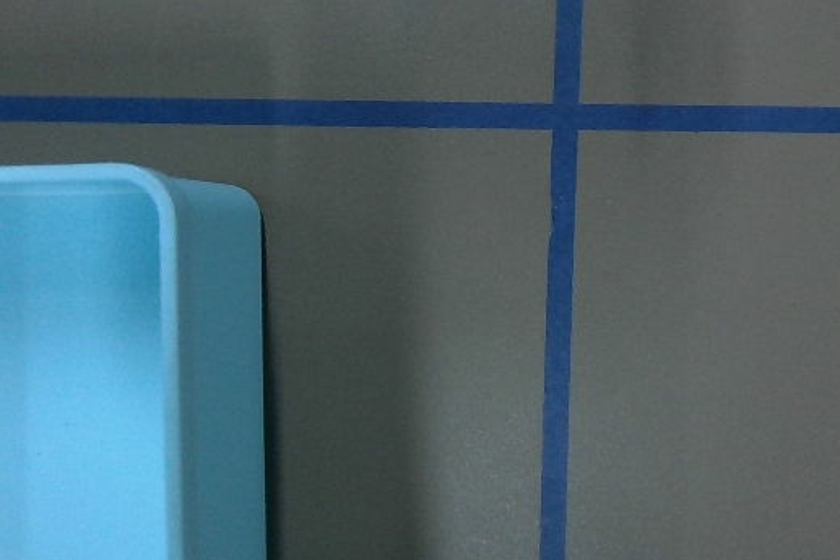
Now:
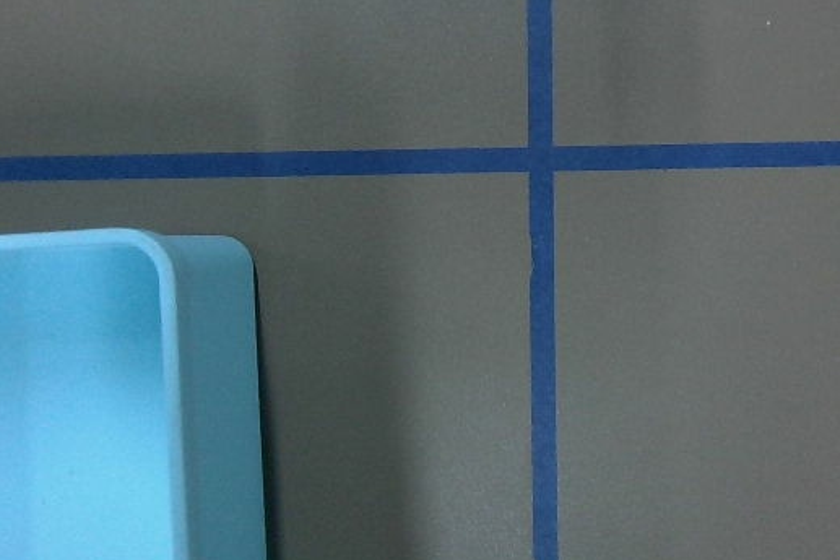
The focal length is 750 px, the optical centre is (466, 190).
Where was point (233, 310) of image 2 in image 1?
[239, 261]
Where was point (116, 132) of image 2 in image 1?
[121, 72]
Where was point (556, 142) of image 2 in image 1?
[582, 99]
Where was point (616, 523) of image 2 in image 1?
[628, 497]
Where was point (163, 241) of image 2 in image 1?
[167, 178]
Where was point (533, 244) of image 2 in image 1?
[554, 205]
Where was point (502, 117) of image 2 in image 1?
[527, 71]
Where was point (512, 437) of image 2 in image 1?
[524, 405]
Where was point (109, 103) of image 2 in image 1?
[115, 41]
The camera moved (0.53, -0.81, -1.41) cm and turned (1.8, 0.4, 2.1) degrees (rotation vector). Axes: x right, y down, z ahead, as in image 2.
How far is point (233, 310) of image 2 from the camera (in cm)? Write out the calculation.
Same point in image 1: (239, 261)
Lens distortion: small
Without the rotation = (239, 261) rotated by (-1.8, -0.4, -2.1) degrees = (236, 293)
Parallax in y = 293 - 310 = -17 px
Pixels from centre = 293 - 190 = 103 px
Depth = (focal length * move down - pixels from centre * move ahead) / parallax = (750 * (-0.81) - 103 * (-1.41)) / (-17) = (-607.5 - (-145.23)) / (-17) = -462.27 / (-17) = 27.2 cm
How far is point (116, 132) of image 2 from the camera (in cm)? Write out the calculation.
Same point in image 1: (121, 72)
Lens distortion: small
Without the rotation = (121, 72) rotated by (-1.8, -0.4, -2.1) degrees = (112, 108)
Parallax in y = 108 - 132 = -24 px
Pixels from centre = 108 - 190 = -82 px
Depth = (focal length * move down - pixels from centre * move ahead) / parallax = (750 * (-0.81) - (-82) * (-1.41)) / (-24) = (-607.5 - 115.62) / (-24) = -723.12 / (-24) = 30.1 cm
